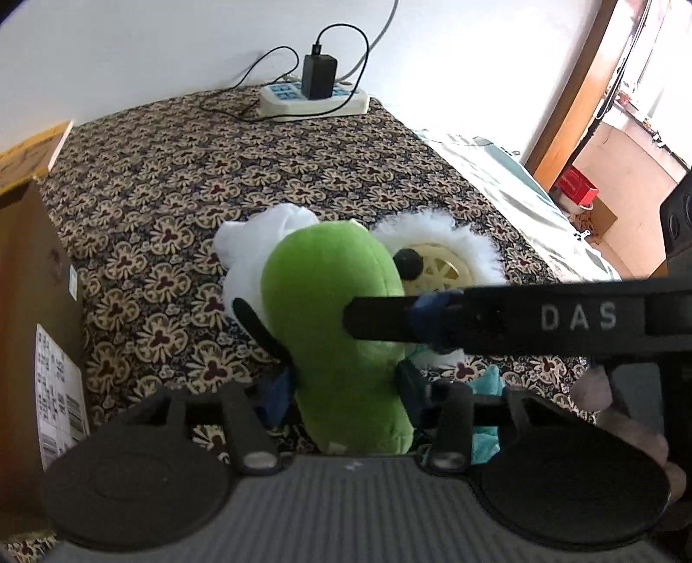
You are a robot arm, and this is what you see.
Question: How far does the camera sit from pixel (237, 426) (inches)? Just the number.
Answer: 2.8

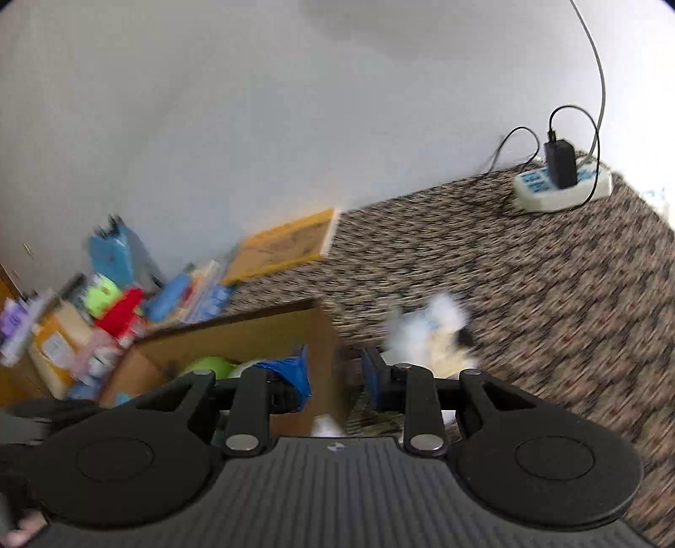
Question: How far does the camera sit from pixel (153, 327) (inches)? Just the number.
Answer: 25.7

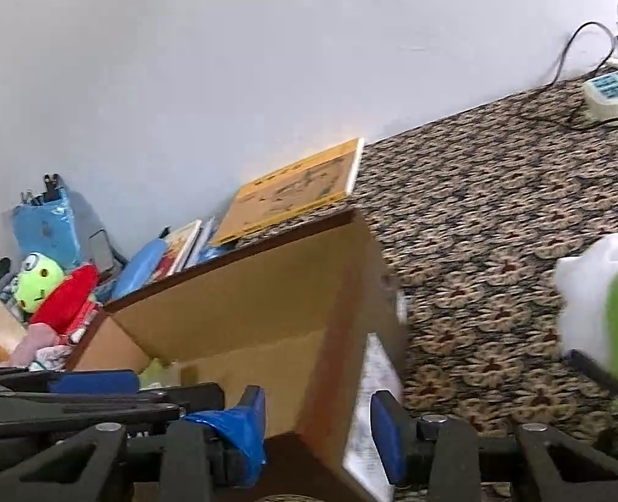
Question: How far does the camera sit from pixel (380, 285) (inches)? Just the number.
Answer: 13.2

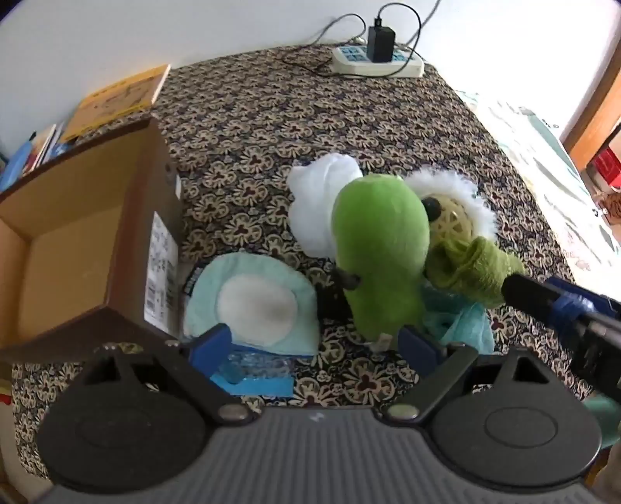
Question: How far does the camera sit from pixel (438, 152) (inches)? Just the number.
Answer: 14.2

